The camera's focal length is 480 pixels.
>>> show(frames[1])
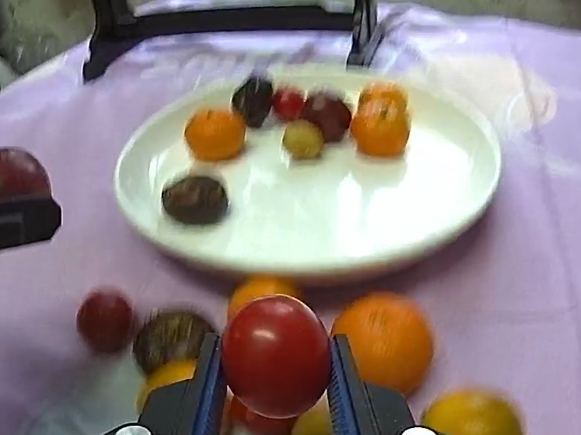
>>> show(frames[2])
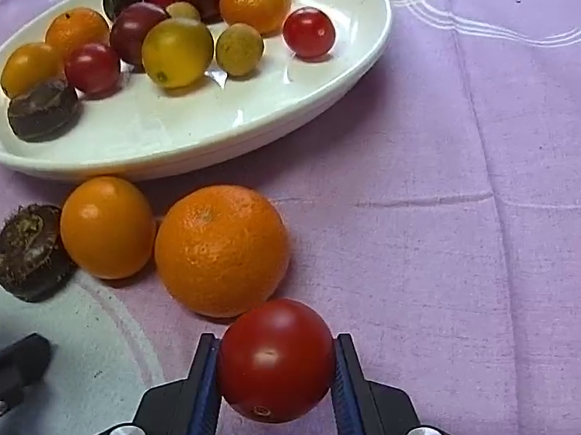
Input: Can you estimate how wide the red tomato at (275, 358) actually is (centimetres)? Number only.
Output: 2.8
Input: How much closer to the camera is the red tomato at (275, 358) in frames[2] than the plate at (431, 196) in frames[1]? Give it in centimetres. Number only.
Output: 19.0
